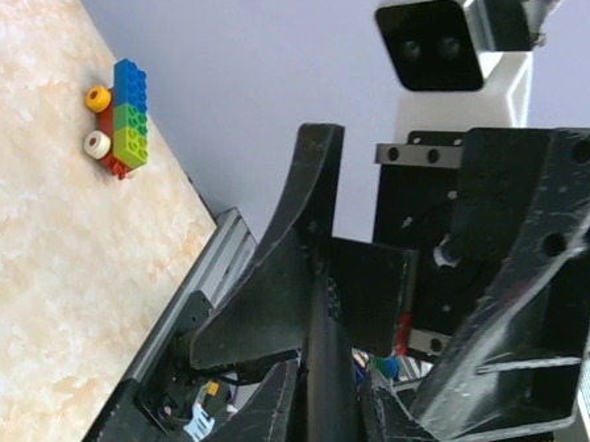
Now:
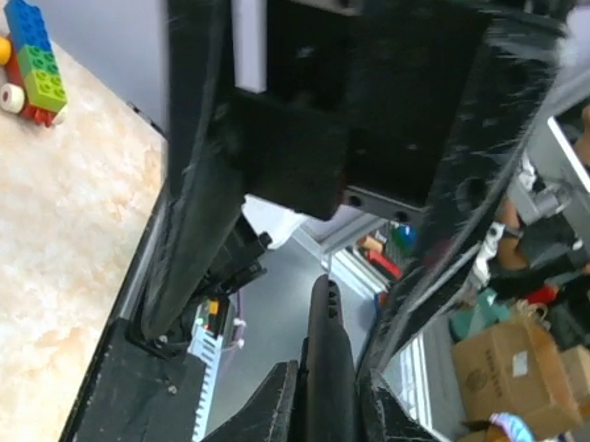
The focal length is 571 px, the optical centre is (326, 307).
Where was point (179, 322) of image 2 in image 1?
[183, 398]
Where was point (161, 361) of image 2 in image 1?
[159, 432]
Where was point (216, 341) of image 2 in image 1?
[208, 423]
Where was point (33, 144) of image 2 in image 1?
[101, 190]
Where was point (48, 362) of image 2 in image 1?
[59, 408]
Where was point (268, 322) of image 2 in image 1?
hidden
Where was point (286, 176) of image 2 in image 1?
moved
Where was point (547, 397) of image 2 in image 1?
out of view
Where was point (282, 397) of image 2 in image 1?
on the gripper
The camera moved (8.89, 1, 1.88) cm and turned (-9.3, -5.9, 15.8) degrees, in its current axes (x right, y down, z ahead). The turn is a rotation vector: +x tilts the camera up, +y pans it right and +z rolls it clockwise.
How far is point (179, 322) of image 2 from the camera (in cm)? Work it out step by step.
Match in image 1: (183, 398)
Lens distortion: small
Without the rotation = (183, 398) rotated by (9.3, 5.9, -15.8) degrees = (262, 331)
Parallax in x = 262 - 179 = 83 px
Pixels from centre = 262 - 326 = -64 px
Depth = (focal length * move right - pixels from centre * move ahead) / parallax = (571 * 8.89 - (-64) * 1.88) / 83 = (5076.19 - (-120.32)) / 83 = 5196.51 / 83 = 62.6 cm
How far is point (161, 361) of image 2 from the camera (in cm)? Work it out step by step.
Match in image 1: (159, 432)
Lens distortion: small
Without the rotation = (159, 432) rotated by (9.3, 5.9, -15.8) degrees = (250, 367)
Parallax in x = 250 - 161 = 89 px
Pixels from centre = 250 - 326 = -76 px
Depth = (focal length * move right - pixels from centre * move ahead) / parallax = (571 * 8.89 - (-76) * 1.88) / 89 = (5076.19 - (-142.88)) / 89 = 5219.07 / 89 = 58.6 cm
